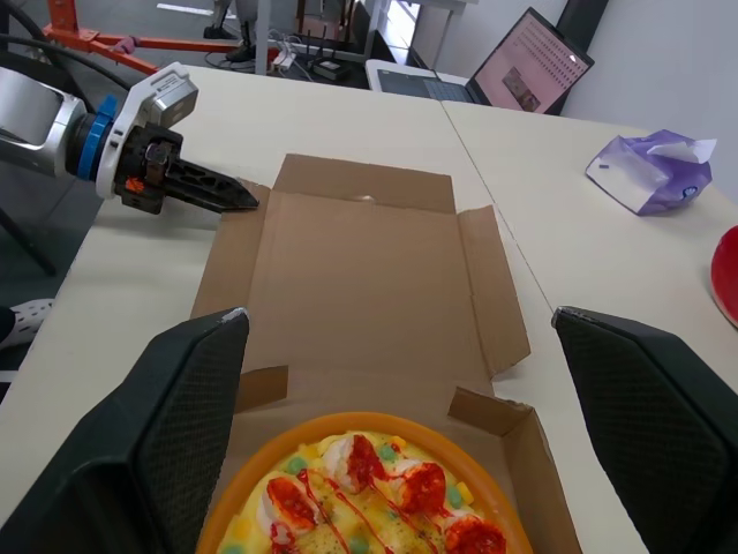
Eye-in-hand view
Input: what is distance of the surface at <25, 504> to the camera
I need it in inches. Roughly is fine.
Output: Maybe 2 in.
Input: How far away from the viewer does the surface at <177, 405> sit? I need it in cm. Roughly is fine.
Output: It's about 6 cm away.
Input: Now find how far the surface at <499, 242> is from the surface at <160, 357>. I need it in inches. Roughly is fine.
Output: It comes to 14 in.
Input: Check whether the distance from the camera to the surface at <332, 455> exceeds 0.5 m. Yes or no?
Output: No.
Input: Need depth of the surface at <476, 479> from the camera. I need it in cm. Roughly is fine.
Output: Estimated at 23 cm.
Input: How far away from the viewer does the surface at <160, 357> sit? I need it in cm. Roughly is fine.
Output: Estimated at 7 cm.
